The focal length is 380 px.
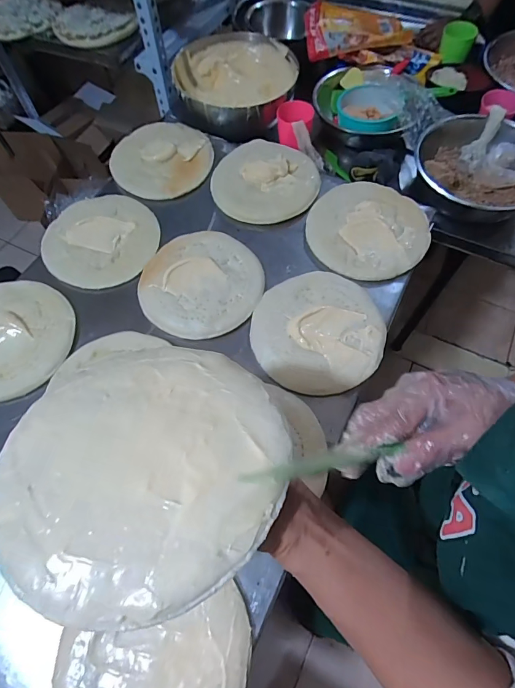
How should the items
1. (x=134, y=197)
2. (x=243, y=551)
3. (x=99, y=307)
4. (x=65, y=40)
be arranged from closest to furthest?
(x=243, y=551)
(x=99, y=307)
(x=134, y=197)
(x=65, y=40)

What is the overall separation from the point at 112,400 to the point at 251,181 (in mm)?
567

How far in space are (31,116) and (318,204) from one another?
189.4cm

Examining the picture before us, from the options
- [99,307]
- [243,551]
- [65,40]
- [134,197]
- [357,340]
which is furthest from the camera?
[65,40]

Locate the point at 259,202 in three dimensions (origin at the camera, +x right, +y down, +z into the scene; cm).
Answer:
(0.3, -26.3, 70.5)

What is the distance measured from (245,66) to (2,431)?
93.9 cm

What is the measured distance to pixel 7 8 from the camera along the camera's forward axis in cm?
96.7

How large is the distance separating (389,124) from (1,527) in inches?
35.78

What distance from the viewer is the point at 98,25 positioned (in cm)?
89.0

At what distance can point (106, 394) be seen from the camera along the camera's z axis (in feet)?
0.938

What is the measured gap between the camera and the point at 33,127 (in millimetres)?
1803

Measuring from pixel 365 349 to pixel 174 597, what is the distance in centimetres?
42.6

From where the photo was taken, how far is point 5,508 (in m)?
0.233

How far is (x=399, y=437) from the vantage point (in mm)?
269

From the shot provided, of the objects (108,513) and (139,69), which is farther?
(139,69)

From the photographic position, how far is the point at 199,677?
1.285 ft

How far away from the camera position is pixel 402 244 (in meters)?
0.636

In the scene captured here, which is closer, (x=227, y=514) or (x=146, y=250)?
(x=227, y=514)

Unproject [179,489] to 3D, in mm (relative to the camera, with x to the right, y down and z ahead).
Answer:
(-48, 89, 233)

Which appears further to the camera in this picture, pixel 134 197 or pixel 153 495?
pixel 134 197

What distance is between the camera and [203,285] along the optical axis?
0.613m

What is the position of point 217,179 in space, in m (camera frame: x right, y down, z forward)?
(-0.076, -0.314, 0.723)

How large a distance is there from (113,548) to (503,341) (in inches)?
60.90
